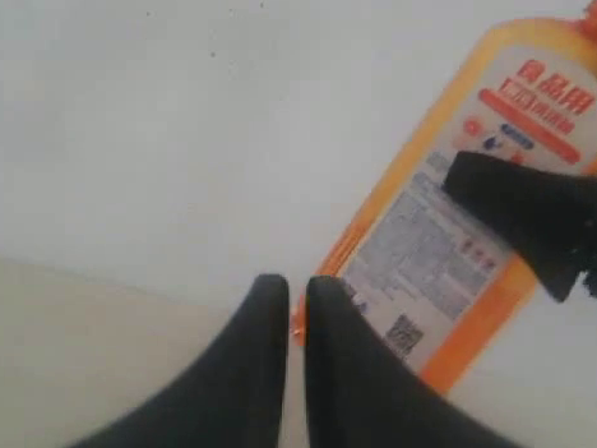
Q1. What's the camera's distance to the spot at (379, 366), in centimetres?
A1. Approx. 8.5 cm.

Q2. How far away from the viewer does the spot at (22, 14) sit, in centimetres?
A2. Approx. 52.5 cm.

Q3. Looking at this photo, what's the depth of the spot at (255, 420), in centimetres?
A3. Approx. 6.9 cm.

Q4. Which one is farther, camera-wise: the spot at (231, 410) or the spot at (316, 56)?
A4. The spot at (316, 56).

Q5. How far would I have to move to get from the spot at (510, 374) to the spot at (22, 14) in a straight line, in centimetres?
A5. Approx. 64.8 cm.

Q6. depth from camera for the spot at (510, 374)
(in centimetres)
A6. Approx. 76.6 cm.

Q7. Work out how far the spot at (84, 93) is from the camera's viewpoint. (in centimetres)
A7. Approx. 56.1 cm.

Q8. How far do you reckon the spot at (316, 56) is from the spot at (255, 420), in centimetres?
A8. Approx. 51.0 cm.

